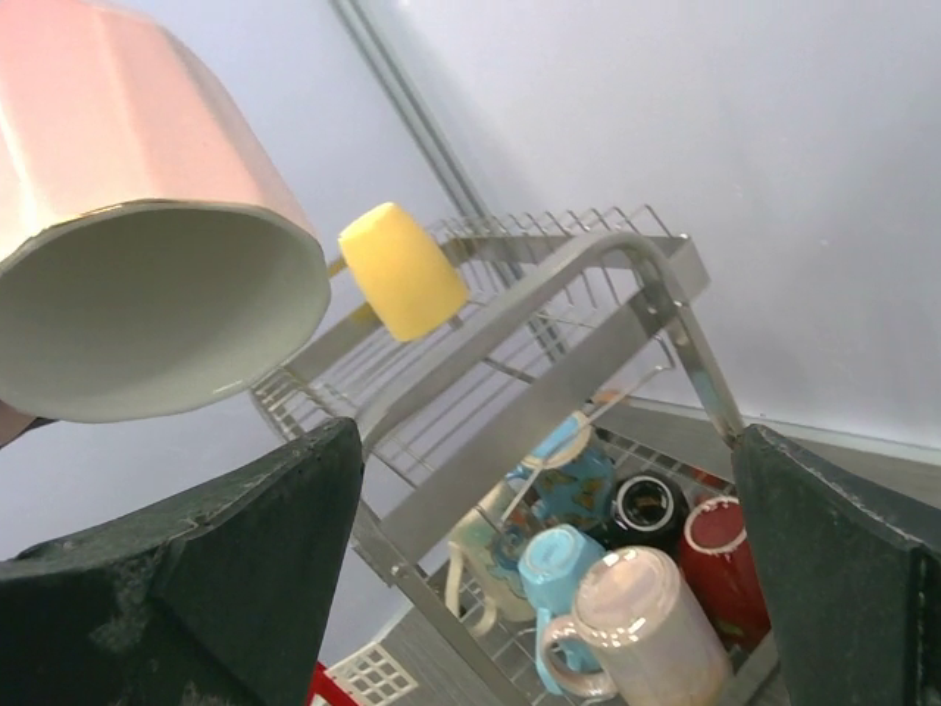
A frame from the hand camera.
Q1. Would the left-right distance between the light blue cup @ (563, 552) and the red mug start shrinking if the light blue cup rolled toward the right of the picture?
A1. yes

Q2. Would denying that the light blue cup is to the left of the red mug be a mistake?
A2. yes

